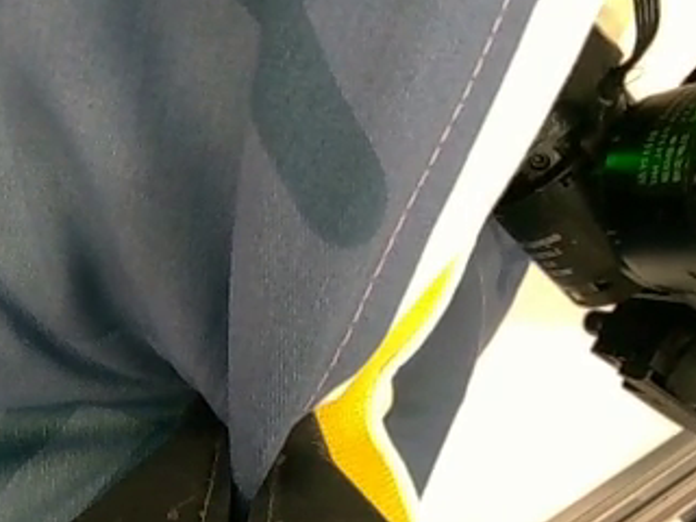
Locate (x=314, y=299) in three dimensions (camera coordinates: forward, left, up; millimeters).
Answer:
(116, 5, -5)

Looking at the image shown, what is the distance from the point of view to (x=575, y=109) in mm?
252

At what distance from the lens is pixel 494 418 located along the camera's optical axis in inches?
18.22

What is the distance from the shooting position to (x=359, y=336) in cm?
11.4

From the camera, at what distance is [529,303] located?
464 millimetres

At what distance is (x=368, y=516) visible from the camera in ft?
0.28

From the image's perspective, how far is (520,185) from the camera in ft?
0.85

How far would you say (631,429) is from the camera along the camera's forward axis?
0.51m

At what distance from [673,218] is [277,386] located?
0.444ft

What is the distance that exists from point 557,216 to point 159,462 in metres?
0.18

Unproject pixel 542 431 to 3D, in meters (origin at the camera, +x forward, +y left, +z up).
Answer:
(0.477, -0.108, -0.095)

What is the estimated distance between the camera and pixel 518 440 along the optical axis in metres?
0.47

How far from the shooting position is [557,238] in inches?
10.40

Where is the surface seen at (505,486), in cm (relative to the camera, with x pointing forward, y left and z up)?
(47.1, -8.6, -12.4)
